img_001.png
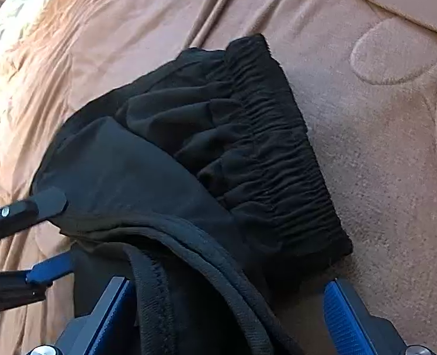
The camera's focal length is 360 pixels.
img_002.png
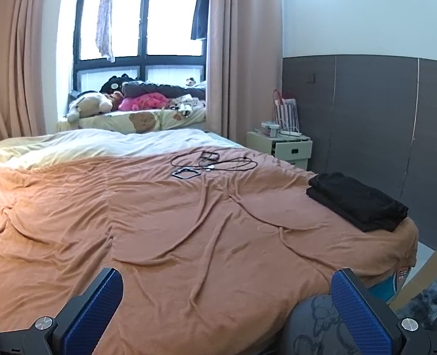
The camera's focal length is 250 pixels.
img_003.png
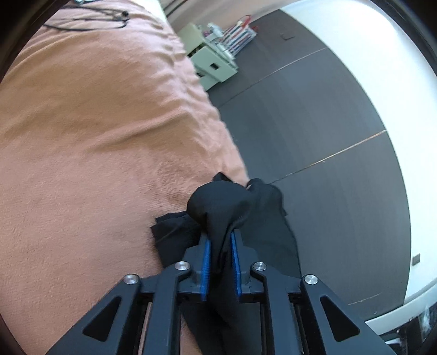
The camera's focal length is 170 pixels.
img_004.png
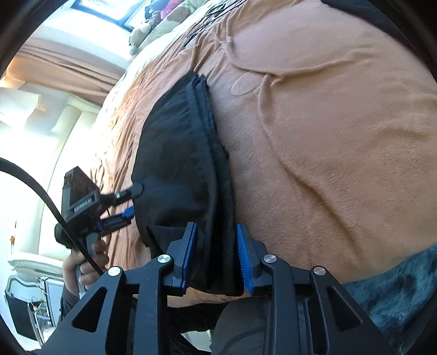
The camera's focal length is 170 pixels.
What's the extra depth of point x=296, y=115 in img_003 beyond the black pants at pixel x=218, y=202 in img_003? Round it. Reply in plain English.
The offset in depth of point x=296, y=115 in img_003 relative to the black pants at pixel x=218, y=202 in img_003 is 80 cm.
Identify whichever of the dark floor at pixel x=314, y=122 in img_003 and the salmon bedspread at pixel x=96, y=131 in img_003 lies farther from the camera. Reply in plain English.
Out of the dark floor at pixel x=314, y=122 in img_003 and the salmon bedspread at pixel x=96, y=131 in img_003, the one further from the camera is the dark floor.
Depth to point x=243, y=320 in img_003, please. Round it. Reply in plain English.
Along the camera's viewing axis, point x=243, y=320 in img_003 is 10 cm out.
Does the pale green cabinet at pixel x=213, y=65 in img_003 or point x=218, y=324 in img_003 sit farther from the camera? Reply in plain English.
Between the pale green cabinet at pixel x=213, y=65 in img_003 and point x=218, y=324 in img_003, the object deeper in the scene is the pale green cabinet at pixel x=213, y=65 in img_003.
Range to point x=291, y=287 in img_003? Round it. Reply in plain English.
From where the picture was taken, point x=291, y=287 in img_003 is about 7 cm away.
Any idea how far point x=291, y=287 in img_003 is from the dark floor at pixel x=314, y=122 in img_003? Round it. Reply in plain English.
Going straight from point x=291, y=287 in img_003 to the dark floor at pixel x=314, y=122 in img_003 covers 107 cm.
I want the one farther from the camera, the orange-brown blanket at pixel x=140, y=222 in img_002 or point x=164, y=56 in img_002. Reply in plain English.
Of the pair the orange-brown blanket at pixel x=140, y=222 in img_002 and point x=164, y=56 in img_002, the one farther out is point x=164, y=56 in img_002.
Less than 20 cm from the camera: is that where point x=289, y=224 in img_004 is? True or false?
true
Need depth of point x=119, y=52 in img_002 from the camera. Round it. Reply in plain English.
The distance from the camera to point x=119, y=52 in img_002 is 213 cm.
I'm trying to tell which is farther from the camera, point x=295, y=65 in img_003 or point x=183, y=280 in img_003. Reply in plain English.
Of point x=295, y=65 in img_003 and point x=183, y=280 in img_003, the one farther from the camera is point x=295, y=65 in img_003.
